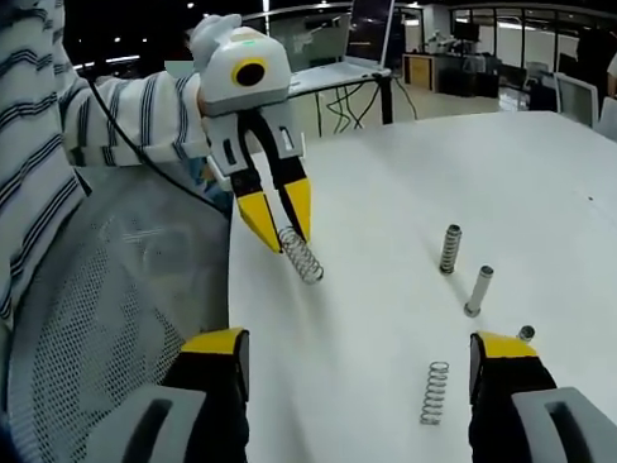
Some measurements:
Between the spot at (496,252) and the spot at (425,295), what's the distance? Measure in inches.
~4.4 in
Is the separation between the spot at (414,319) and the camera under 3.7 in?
no
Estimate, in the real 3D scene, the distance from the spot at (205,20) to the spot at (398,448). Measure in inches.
~14.2 in
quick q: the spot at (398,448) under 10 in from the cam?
yes
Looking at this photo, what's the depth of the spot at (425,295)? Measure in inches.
~9.5 in
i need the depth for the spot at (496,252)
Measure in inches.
~10.1 in
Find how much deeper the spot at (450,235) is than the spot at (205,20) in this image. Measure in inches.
~2.6 in
